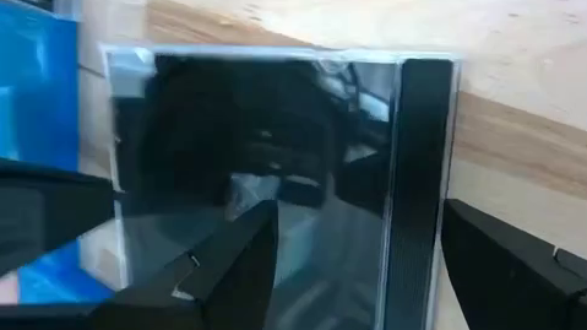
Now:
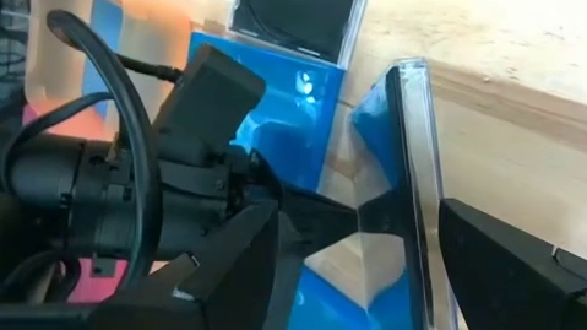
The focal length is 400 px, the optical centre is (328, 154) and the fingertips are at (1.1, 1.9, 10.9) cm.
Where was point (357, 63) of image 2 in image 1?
[88, 10]
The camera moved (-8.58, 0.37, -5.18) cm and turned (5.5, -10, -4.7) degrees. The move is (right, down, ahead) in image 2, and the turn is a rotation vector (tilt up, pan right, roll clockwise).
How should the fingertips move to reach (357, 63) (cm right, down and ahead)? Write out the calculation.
In image 1: (88, 10)
Lens distortion: small
Corrected for the turn = (88, 10) rotated by (-5.5, 10, 4.7) degrees = (189, 47)
Shift in x = 189 - 357 = -168 px
Pixels from centre = 189 - 328 = -139 px
Depth = (focal length * move right - pixels from centre * move ahead) / shift = (400 * (-8.58) - (-139) * (-5.18)) / (-168) = (-3432 - 720.02) / (-168) = -4152.02 / (-168) = 24.7 cm
Right of the camera = (x - centre x) * depth / focal length = (357 - 328) * 24.7 / 400 = 1.8 cm
Down from the camera = (y - centre y) * depth / focal length = (63 - 154) * 24.7 / 400 = -5.6 cm
Offset = (right, down, depth) - fingertips = (1.8, -5.6, 24.7) - (1.1, 1.9, 10.9) = (0.7, -7.5, 13.8) cm
Between the fingers? no
